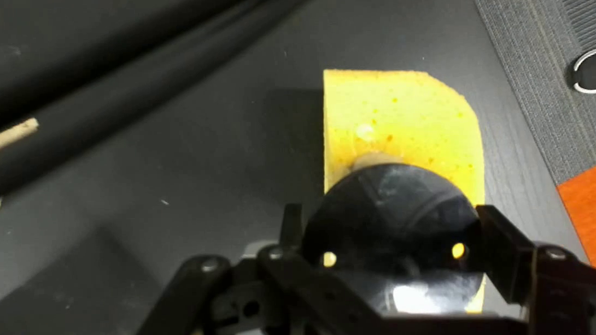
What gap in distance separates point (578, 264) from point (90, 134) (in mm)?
248

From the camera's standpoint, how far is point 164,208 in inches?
9.78

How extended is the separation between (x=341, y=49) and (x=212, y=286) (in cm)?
19.1

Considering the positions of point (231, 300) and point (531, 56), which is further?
point (531, 56)

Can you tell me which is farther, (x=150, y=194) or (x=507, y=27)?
(x=507, y=27)

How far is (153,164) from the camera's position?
0.812ft

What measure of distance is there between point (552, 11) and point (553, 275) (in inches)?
48.00

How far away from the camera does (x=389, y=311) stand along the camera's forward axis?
0.457 ft

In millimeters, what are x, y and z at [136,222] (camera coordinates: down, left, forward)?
(33, 98, 247)

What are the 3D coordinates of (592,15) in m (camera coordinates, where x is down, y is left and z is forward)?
(-0.412, -0.794, 1.067)

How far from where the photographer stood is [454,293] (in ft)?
0.461

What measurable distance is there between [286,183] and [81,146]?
123 mm

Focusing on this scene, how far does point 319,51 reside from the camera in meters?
0.254

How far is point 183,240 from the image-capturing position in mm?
250

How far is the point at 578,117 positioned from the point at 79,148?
123.3 cm

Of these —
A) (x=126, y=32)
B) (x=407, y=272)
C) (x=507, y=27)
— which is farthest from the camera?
(x=507, y=27)

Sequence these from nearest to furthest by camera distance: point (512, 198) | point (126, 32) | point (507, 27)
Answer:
point (126, 32) → point (512, 198) → point (507, 27)

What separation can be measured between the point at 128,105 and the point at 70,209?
0.071m

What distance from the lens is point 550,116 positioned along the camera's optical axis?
1071 mm

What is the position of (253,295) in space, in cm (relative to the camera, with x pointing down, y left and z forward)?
(3.7, 1.3, 11.4)

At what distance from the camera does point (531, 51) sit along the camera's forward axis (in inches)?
41.71

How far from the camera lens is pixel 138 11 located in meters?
0.245

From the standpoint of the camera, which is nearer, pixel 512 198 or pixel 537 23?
pixel 512 198
